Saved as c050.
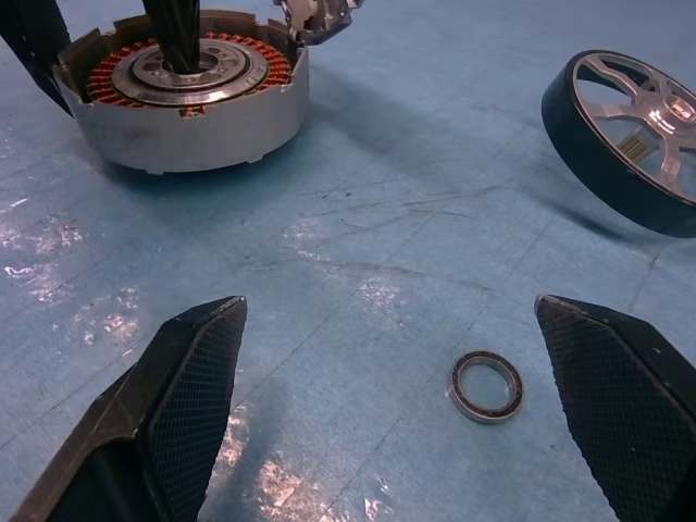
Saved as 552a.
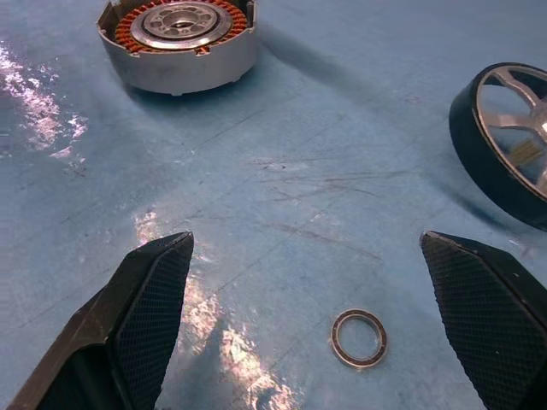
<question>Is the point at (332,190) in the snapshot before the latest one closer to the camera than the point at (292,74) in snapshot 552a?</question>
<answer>Yes.</answer>
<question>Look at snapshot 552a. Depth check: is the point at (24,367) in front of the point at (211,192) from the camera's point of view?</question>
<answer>Yes.</answer>
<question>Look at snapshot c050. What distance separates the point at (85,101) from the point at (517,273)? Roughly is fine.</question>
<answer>18 cm.</answer>
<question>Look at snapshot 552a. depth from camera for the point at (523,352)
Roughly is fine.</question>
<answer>6 cm.</answer>
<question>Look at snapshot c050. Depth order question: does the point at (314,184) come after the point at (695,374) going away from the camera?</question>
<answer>Yes.</answer>
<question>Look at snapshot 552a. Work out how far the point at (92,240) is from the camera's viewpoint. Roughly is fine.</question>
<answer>15 cm.</answer>
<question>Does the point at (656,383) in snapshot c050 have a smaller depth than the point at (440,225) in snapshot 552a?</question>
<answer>Yes.</answer>
